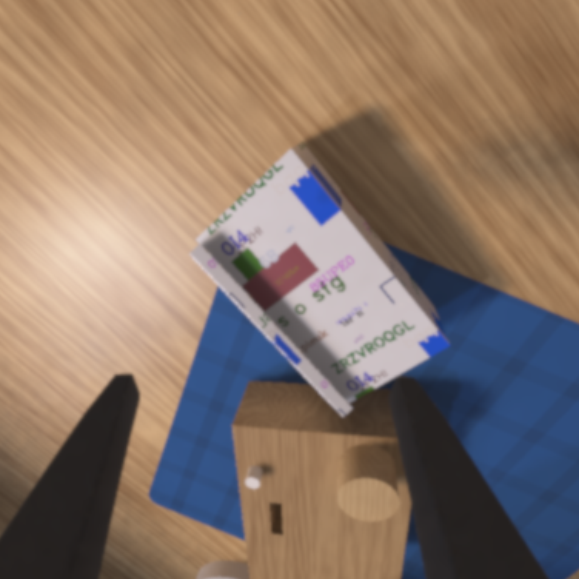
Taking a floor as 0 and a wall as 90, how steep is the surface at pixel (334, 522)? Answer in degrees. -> 0
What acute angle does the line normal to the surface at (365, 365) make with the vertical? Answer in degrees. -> 0
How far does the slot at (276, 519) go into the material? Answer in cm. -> 1.3
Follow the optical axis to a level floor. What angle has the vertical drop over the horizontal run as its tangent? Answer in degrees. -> 67
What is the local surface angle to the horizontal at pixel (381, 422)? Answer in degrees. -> 90
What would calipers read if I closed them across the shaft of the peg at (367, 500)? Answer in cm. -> 3.6
